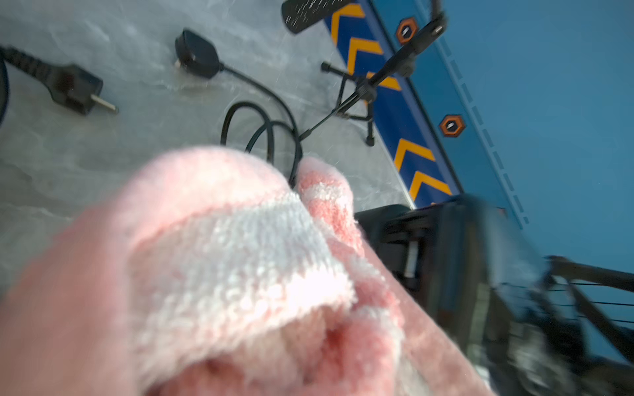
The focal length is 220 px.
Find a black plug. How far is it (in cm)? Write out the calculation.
Position in the image: (73, 85)
Endpoints: (51, 97), (67, 65)
Size in pixels = √((67 − 51)² + (97 − 65)²) = 36 px
Physical size ≈ 3.0 cm
Distance = focal length × physical size / size in pixels = 220 × 3.0 / 36 = 18.3 cm
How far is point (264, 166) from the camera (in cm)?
6.8
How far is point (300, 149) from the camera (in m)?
0.353
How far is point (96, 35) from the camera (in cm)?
24.1
